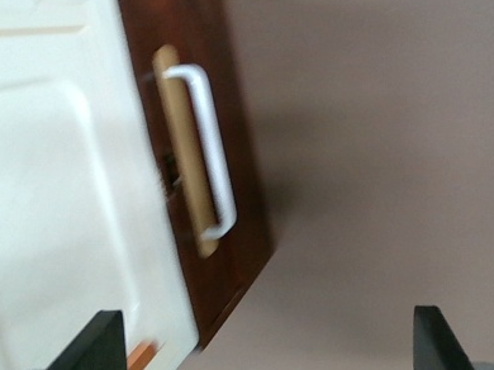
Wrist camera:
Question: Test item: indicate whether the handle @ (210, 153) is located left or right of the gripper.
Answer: Left

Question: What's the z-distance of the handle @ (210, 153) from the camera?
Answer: Approximately 464 millimetres

